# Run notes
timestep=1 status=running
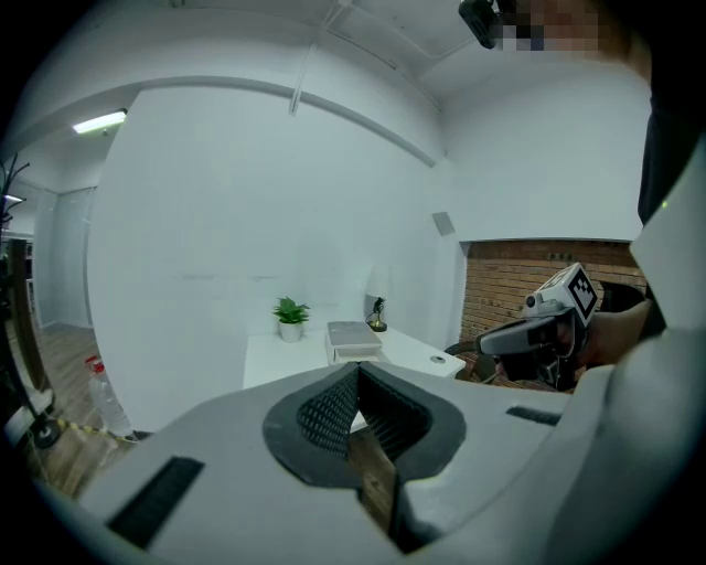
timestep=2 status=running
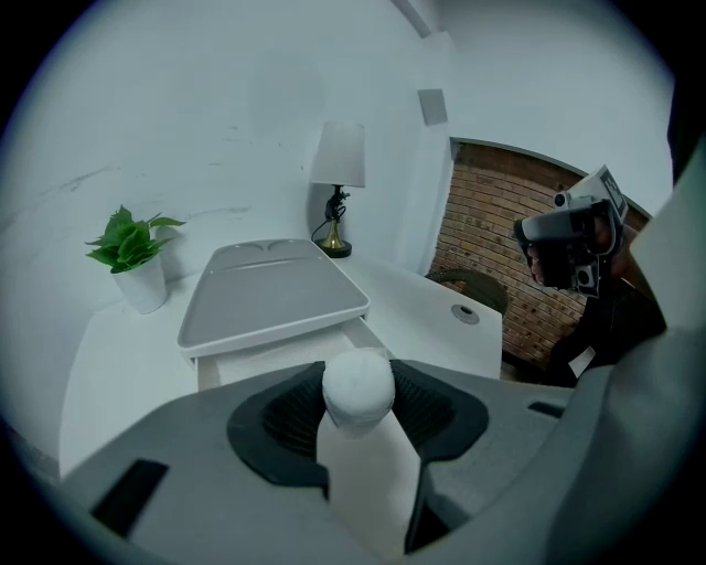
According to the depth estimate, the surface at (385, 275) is 0.44 meters from the camera.
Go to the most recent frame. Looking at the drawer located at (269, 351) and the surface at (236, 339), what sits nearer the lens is the surface at (236, 339).
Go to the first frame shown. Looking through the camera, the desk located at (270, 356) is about 0.58 meters away.
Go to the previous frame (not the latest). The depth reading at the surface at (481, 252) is 1.25 meters.
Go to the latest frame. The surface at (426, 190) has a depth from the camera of 0.93 meters.
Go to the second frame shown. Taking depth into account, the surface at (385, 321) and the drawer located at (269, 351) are 0.19 meters apart.
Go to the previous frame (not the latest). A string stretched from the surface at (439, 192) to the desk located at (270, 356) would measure 1.68 meters.
